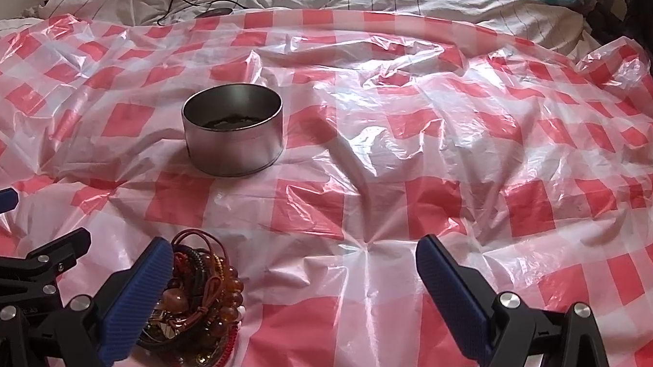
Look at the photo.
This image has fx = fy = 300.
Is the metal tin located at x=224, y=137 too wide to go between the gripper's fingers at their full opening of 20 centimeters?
No
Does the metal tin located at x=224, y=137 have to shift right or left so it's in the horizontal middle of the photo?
Right
